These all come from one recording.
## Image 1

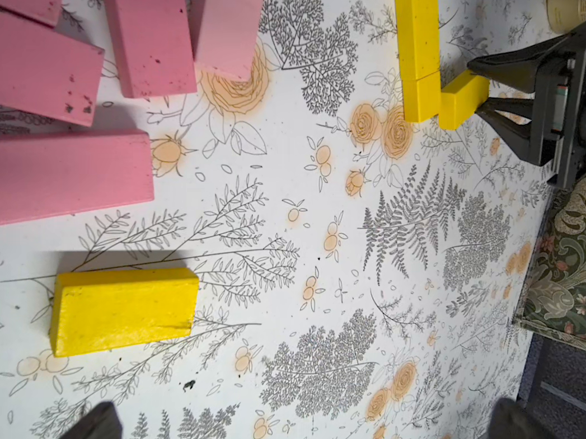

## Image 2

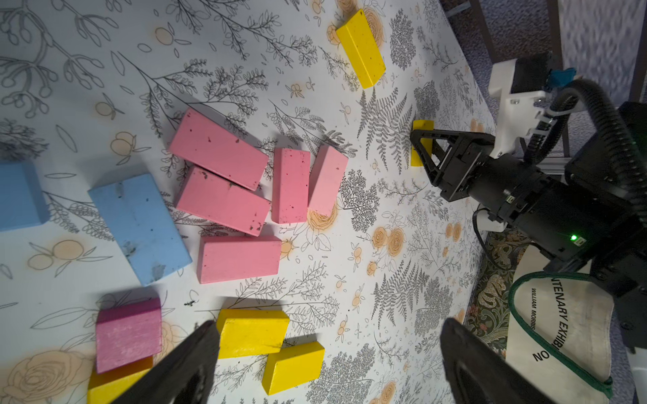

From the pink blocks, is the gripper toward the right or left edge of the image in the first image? right
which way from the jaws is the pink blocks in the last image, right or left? left
